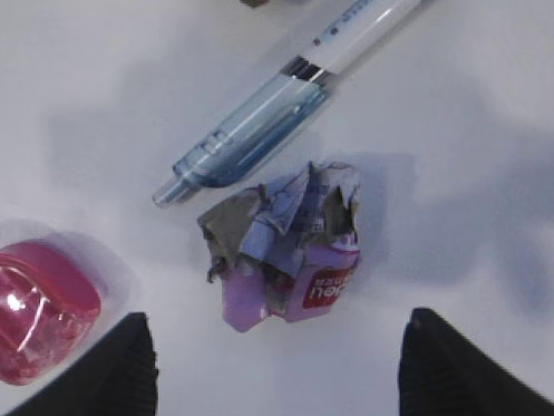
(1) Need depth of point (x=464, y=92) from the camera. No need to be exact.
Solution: 155 mm.
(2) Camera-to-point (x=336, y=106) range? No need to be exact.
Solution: 161 mm.
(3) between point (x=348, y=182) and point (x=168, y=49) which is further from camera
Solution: Point (x=168, y=49).
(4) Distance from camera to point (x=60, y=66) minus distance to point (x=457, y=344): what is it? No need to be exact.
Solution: 71 mm.
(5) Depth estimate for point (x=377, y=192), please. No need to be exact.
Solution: 163 mm.
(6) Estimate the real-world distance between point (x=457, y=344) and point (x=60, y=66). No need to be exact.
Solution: 140 mm.
